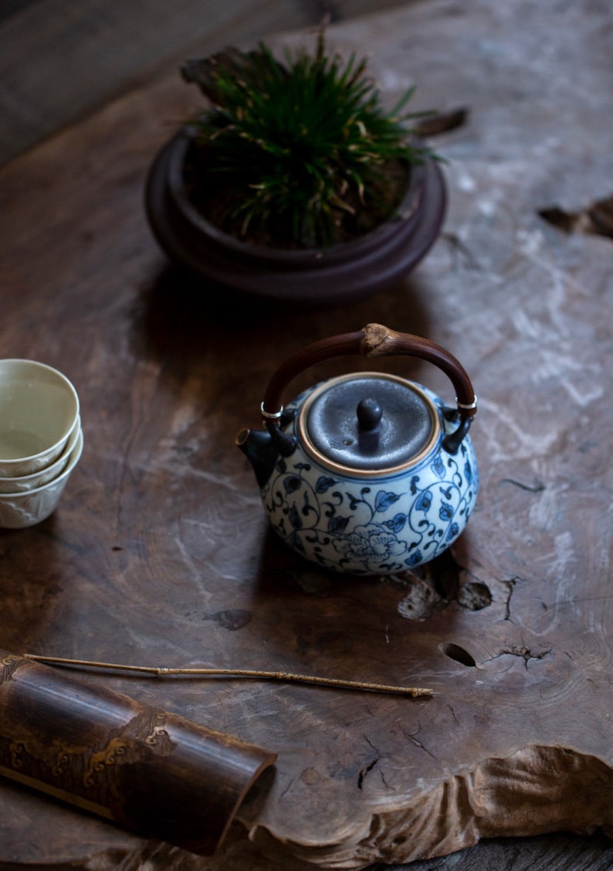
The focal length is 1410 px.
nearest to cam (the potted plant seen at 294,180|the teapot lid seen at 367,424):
teapot lid
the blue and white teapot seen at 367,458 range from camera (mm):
824
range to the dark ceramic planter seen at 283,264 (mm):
956
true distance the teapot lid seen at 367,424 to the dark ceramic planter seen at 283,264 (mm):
182
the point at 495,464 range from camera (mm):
935
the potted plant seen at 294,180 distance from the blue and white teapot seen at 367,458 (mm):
237
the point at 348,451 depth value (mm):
827
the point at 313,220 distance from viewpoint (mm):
962
